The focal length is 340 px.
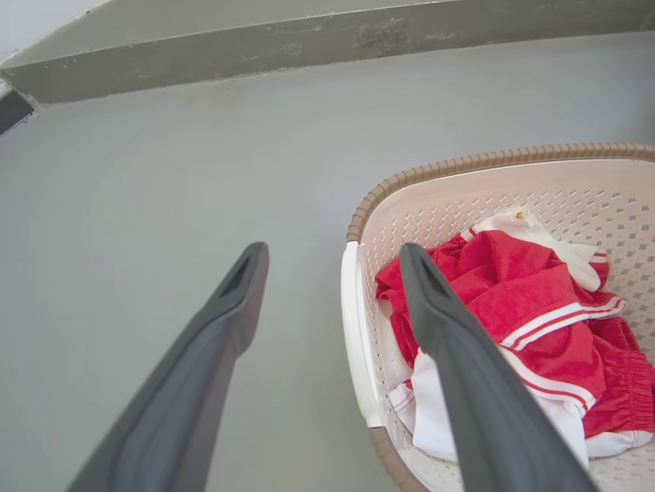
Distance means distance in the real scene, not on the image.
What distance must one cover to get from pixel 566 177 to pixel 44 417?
546 millimetres

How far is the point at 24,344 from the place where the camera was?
1.188 feet

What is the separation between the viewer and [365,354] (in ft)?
0.609

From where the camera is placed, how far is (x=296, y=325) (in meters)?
0.348

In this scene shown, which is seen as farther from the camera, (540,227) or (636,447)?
(540,227)

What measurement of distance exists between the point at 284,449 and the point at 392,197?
24.5 centimetres

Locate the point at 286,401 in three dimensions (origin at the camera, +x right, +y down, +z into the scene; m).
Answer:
(-0.040, 0.148, 0.320)

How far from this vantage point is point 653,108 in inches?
16.36

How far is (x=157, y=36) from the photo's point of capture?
17.66 inches

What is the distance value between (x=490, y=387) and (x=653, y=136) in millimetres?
535

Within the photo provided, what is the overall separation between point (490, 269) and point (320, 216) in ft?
0.628

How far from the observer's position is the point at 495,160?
0.247 meters

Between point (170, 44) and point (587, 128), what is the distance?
1.884 feet

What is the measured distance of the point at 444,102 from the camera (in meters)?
0.449

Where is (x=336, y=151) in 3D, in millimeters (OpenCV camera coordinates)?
(12, -125, 431)

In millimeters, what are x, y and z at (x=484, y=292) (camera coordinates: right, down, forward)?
(131, 39, 281)

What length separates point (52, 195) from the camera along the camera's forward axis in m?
0.445

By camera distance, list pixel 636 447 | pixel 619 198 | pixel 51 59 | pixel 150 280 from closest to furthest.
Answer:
pixel 636 447
pixel 619 198
pixel 150 280
pixel 51 59

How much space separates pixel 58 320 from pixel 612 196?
1.884 feet

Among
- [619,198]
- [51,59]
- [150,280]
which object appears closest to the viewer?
[619,198]

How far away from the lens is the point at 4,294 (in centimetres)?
39.0

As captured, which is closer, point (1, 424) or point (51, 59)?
point (1, 424)

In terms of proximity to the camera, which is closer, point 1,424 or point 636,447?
point 636,447
